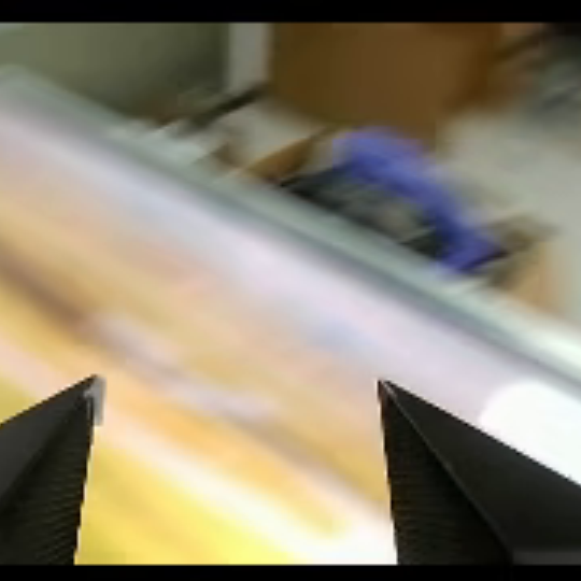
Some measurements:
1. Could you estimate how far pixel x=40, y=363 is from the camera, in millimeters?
about 827 millimeters
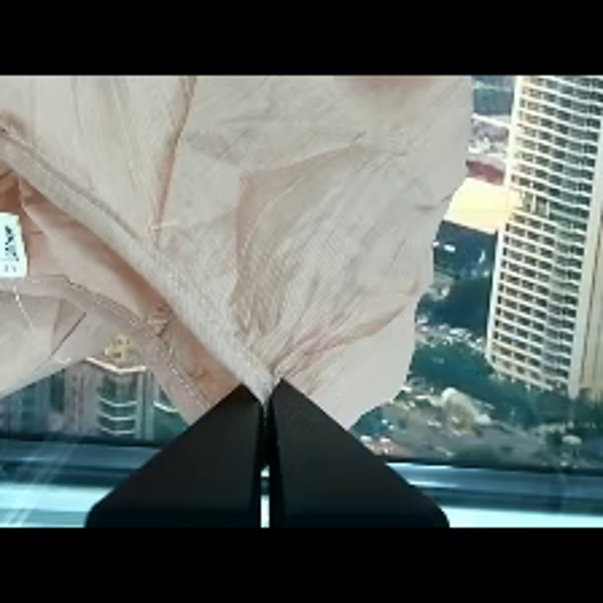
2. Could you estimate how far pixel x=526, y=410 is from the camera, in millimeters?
about 355 millimeters
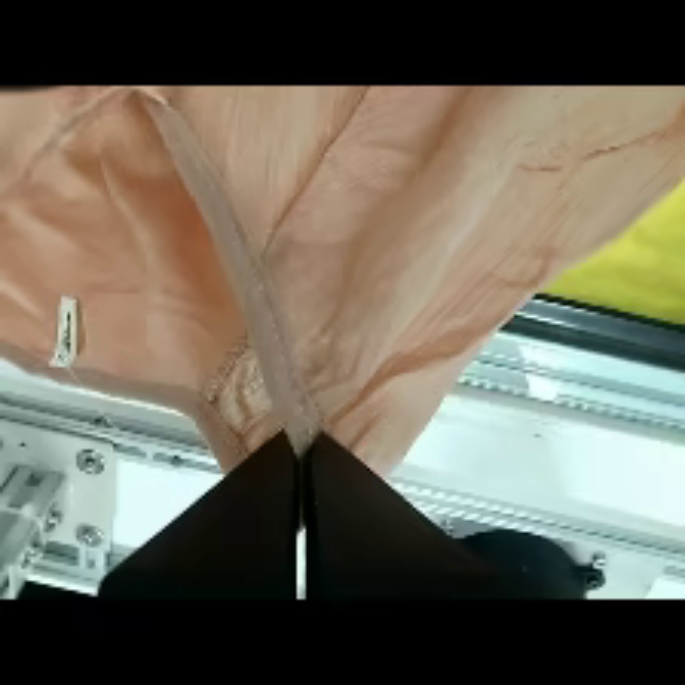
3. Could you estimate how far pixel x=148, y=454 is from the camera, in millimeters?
about 492 millimeters
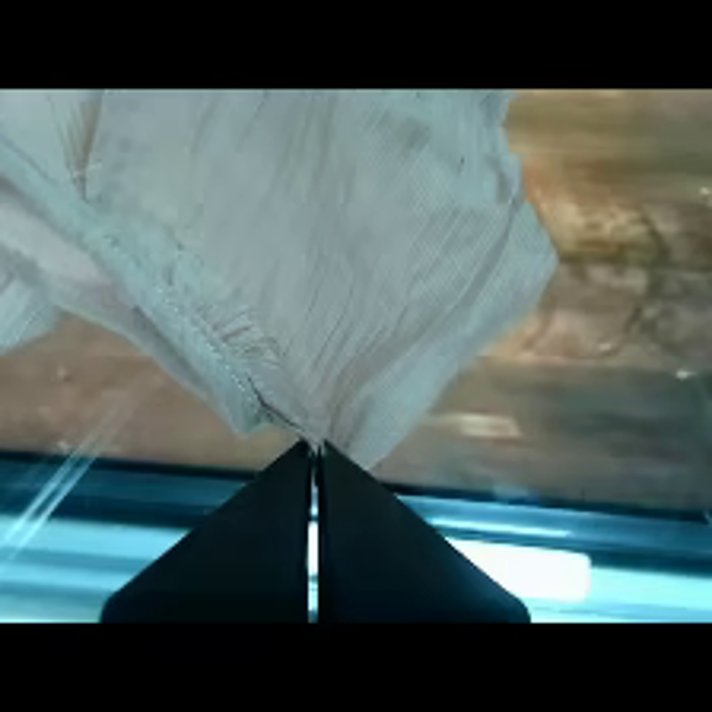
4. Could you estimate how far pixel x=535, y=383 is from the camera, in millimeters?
about 277 millimeters
